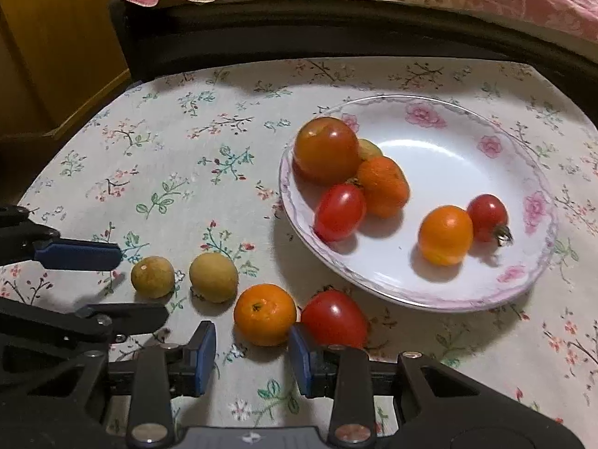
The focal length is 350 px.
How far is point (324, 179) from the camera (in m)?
0.202
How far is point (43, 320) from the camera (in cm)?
11.8
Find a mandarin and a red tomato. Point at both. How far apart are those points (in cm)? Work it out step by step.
Mandarin: at (265, 313), depth ≈ 16.5 cm
Red tomato: at (334, 318), depth ≈ 15.7 cm
Offset in the image plane ≈ 3.2 cm
Depth offset = 16.5 − 15.7 = 0.8 cm
Distance = √(offset in the image plane² + depth offset²) = √(3.2² + 0.8²) = 3.3 cm
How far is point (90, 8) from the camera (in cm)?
62.6
